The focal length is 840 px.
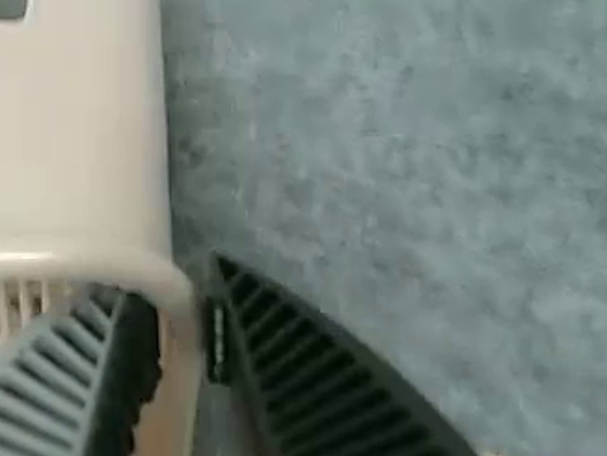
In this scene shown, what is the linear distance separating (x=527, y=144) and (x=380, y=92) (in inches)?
1.96

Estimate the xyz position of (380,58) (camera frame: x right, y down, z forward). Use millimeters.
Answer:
(27, -58, 287)

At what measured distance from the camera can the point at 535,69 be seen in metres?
0.296

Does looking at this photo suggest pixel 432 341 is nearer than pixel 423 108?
Yes

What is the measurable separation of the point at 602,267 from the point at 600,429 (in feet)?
0.167

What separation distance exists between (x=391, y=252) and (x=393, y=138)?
4.4 cm

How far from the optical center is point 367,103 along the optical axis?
10.72 inches

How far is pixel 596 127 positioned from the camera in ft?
0.925

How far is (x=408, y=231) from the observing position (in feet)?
0.795

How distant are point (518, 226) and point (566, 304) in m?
0.027

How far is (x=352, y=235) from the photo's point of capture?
0.238 m

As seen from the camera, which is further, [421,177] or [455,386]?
[421,177]

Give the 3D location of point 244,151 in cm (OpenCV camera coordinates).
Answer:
(-1.8, -2.3, 25.0)

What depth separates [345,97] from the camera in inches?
10.72

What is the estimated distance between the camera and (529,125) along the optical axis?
0.910 feet

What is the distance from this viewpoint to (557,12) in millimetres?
320

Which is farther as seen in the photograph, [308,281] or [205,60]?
[205,60]

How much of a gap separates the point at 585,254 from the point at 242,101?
0.112 metres

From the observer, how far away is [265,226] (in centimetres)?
23.5

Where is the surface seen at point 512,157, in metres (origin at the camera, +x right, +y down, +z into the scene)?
(0.066, -0.022, 0.267)

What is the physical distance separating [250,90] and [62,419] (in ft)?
0.602
